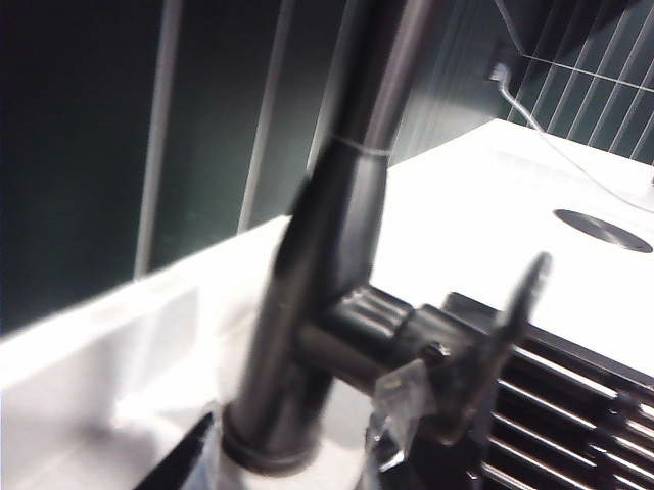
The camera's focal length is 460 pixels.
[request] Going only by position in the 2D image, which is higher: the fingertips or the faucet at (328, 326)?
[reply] the faucet at (328, 326)
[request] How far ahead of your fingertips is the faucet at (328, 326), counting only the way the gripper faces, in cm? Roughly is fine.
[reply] 7 cm
